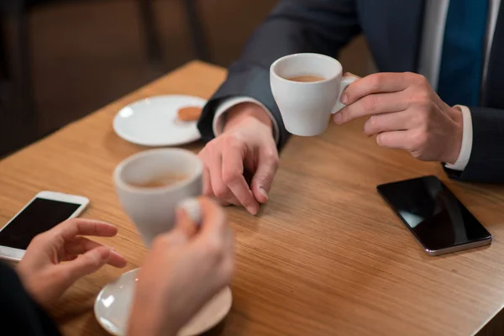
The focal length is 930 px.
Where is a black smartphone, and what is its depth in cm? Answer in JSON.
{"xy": [434, 215], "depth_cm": 107.0}
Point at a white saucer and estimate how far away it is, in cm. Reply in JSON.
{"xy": [157, 121], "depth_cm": 128.5}
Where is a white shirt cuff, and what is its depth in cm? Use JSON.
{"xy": [233, 103], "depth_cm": 121.1}
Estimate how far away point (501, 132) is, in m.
1.116
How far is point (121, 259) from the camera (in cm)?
100.2
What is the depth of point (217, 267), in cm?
82.5
